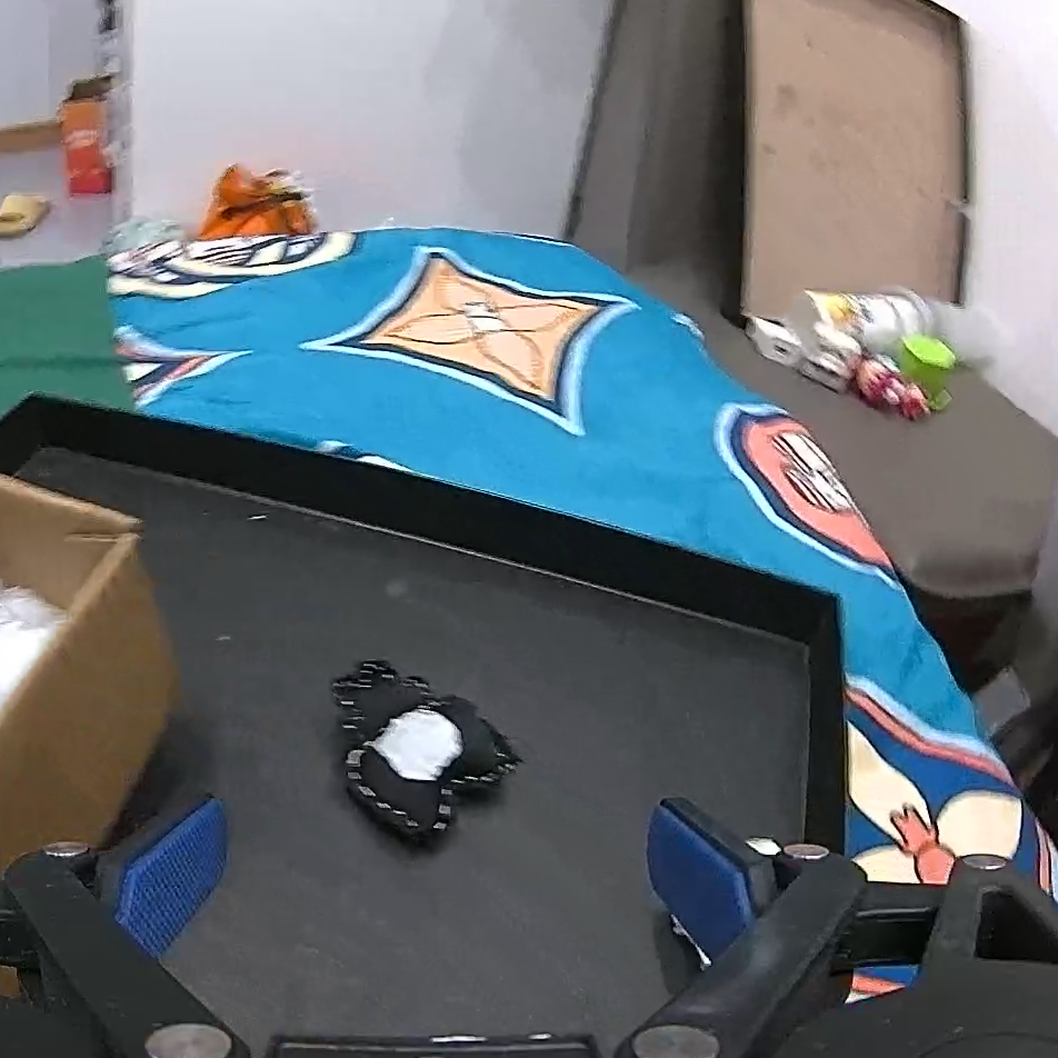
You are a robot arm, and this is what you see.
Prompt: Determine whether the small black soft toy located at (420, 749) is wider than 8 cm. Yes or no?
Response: no

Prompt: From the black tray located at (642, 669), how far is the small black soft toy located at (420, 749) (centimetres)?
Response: 10.7 cm

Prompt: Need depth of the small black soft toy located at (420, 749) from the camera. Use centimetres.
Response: 27.6 cm

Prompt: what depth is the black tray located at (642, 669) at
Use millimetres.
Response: 331 mm

